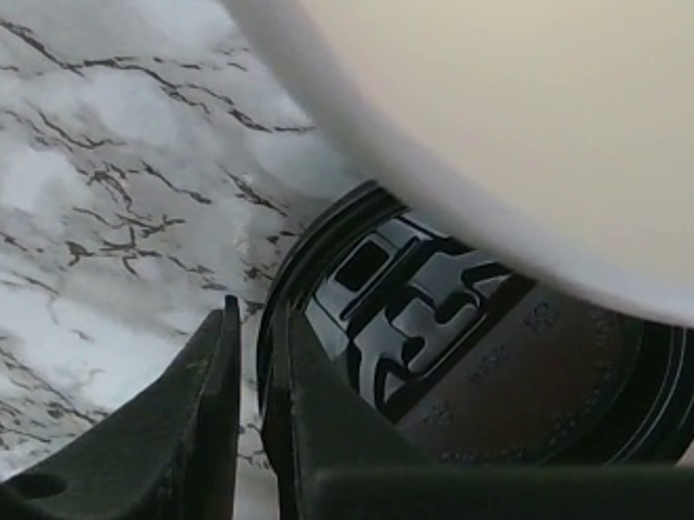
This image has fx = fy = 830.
The camera sees the spot at pixel (112,140) at a depth of 16.8 centimetres.
Looking at the spot at pixel (301,257) and the spot at pixel (51,472), the camera sits closer to the spot at pixel (51,472).
The vector from the spot at pixel (104,375) to the spot at pixel (51,472) has a length of 12.0 centimetres.
The spot at pixel (104,375) lies at roughly 19.4 centimetres from the camera.
The spot at pixel (337,352) has a depth from the camera of 17.0 centimetres.
The z-distance from the camera to the spot at pixel (613,438) is 18.4 centimetres.
From the look of it, the spot at pixel (62,213) is 17.4 centimetres from the camera.
The actual distance between the spot at pixel (112,140) and the spot at pixel (62,213) is close to 2.0 centimetres.
